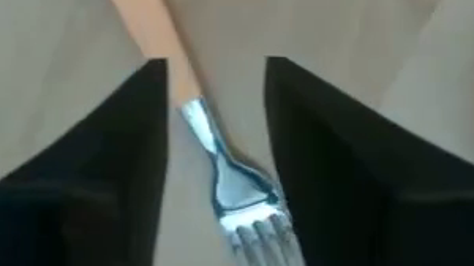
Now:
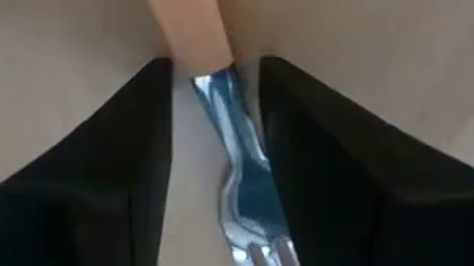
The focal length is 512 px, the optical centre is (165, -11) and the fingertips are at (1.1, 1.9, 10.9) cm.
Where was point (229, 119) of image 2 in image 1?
[211, 134]
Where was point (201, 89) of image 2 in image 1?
[182, 112]
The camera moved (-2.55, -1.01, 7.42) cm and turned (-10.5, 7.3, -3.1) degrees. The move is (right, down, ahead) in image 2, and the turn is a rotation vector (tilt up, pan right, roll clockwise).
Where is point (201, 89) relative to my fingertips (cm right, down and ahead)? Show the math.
Match in image 1: (182, 112)
Lens distortion: small
Without the rotation = (182, 112) rotated by (10.5, -7.3, 3.1) degrees = (113, 15)
Shift in x = 113 - 201 = -88 px
Pixels from centre = 113 - 165 = -52 px
Depth = (focal length * move right - pixels from centre * move ahead) / shift = (512 * (-2.55) - (-52) * 7.42) / (-88) = (-1305.6 - (-385.84)) / (-88) = -919.76 / (-88) = 10.5 cm
Right of the camera = (x - centre x) * depth / focal length = (201 - 165) * 10.5 / 512 = 0.7 cm
Down from the camera = (y - centre y) * depth / focal length = (89 - (-11)) * 10.5 / 512 = 2.1 cm
From the fingertips = (right, down, depth) - fingertips = (0.7, 2.1, 10.5) - (1.1, 1.9, 10.9) = (-0.4, 0.2, -0.4) cm
Between the fingers? yes
